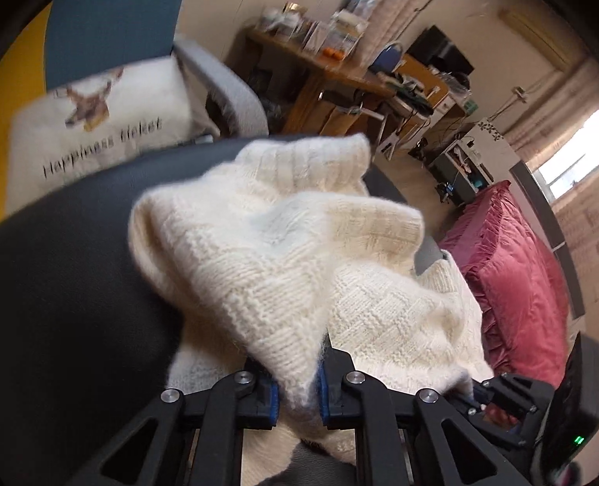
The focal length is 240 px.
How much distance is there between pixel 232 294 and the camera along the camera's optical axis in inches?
3.48

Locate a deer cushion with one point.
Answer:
(102, 121)

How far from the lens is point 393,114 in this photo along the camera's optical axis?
1197mm

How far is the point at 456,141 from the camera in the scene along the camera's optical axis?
1802mm

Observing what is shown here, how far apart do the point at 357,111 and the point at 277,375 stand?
977 millimetres

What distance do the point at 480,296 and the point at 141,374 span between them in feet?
2.645

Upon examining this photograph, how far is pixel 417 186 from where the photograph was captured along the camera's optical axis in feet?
5.729

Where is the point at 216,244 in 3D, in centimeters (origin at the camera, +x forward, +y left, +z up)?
(10.0, 3.6, 0.0)

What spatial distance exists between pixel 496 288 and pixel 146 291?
819 millimetres

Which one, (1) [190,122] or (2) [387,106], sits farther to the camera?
(2) [387,106]

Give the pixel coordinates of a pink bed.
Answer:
(519, 281)

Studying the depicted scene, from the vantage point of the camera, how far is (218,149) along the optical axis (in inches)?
10.47

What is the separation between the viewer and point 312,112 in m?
0.792

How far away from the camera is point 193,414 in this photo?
0.056 metres

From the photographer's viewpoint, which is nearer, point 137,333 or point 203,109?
point 137,333

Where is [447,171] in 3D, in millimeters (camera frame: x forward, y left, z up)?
(1894, -1389, 712)

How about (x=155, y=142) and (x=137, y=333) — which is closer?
(x=137, y=333)

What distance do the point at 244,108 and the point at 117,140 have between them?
10.17 inches

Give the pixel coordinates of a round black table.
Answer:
(63,289)

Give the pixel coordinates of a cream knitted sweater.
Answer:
[281, 257]

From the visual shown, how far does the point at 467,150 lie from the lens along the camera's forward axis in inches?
69.35
